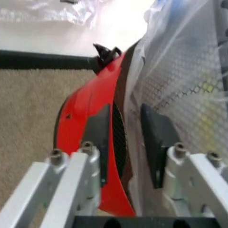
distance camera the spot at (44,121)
roughly 0.450 metres
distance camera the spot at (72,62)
roughly 0.540 metres
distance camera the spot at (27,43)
roughly 0.412 metres
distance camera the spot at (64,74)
roughly 0.540 metres
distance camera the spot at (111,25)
roughly 0.496 metres
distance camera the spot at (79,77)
roughly 0.572 metres
